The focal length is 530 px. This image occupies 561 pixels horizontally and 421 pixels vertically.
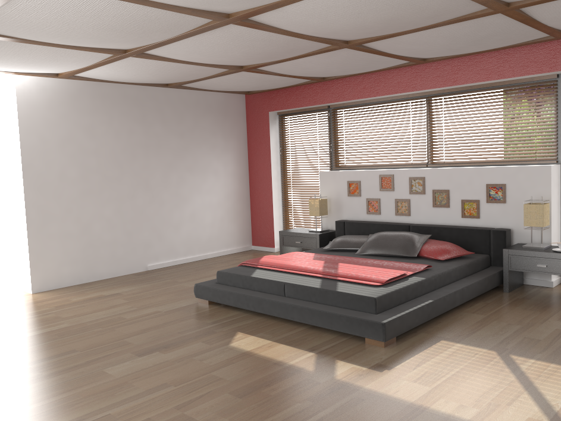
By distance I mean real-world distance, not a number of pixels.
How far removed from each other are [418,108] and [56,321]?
4581 millimetres

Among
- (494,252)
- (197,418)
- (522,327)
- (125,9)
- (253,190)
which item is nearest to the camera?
(197,418)

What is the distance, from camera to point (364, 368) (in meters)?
3.40

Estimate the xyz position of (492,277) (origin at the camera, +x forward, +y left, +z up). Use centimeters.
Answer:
(505, -202, -64)

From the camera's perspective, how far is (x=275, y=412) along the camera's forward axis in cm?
284

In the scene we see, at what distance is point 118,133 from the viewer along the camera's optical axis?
6593 millimetres

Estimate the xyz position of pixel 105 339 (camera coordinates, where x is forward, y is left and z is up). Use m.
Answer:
(4.18, 1.39, -1.02)

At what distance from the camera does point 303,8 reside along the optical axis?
3502mm

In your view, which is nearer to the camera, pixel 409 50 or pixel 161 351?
pixel 161 351

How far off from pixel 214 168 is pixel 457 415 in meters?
5.60

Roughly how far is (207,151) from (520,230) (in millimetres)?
4283

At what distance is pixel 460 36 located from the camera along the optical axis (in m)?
4.46

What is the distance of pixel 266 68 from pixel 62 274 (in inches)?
131

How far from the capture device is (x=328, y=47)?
4860 mm

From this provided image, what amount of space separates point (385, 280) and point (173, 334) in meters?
1.77

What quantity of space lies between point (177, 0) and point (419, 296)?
292cm

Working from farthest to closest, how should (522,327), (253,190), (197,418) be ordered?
(253,190), (522,327), (197,418)

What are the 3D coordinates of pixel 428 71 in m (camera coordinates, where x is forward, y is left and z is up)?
(6.02, -1.68, 1.58)

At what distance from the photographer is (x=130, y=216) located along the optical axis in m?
6.76

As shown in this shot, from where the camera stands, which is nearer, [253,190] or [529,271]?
[529,271]

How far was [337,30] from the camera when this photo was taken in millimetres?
4059

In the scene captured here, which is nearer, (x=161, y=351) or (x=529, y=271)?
(x=161, y=351)

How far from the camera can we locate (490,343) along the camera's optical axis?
12.3ft
